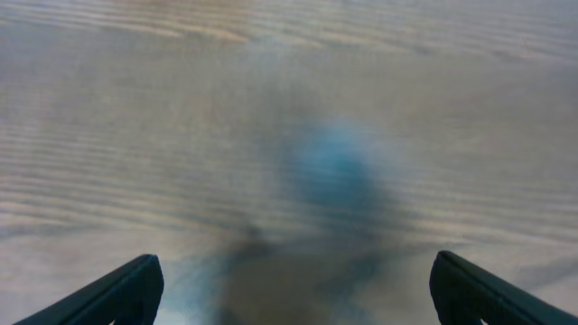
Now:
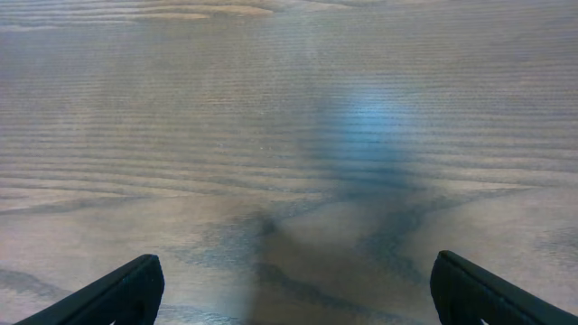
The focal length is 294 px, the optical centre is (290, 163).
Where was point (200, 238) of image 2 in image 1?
hidden
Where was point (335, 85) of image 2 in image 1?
[305, 123]
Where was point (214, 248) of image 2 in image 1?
[167, 289]
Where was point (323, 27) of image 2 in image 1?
[298, 62]
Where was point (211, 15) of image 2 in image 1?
[186, 35]
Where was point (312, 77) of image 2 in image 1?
[283, 113]
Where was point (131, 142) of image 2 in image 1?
[85, 163]
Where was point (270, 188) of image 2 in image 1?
[231, 226]
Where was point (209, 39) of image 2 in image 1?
[181, 60]
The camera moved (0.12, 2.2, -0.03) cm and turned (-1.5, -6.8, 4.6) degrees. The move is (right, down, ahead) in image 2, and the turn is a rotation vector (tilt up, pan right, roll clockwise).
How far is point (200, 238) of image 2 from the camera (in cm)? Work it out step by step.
Same point in image 1: hidden, so can't triangulate
Depth by eye ≈ 18.7 cm
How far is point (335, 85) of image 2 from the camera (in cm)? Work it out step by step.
Same point in image 1: (305, 123)
Lens distortion: small
Corrected for the turn = (305, 123) rotated by (1.5, 6.8, -4.6) degrees = (337, 112)
Shift in y = 112 - 85 = 27 px
Pixels from centre = 112 - 163 = -51 px
Depth = (focal length * move down - pixels from centre * move ahead) / shift = (294 * 2.2 - (-51) * (-0.03)) / 27 = (646.8 - 1.53) / 27 = 645.27 / 27 = 23.9 cm
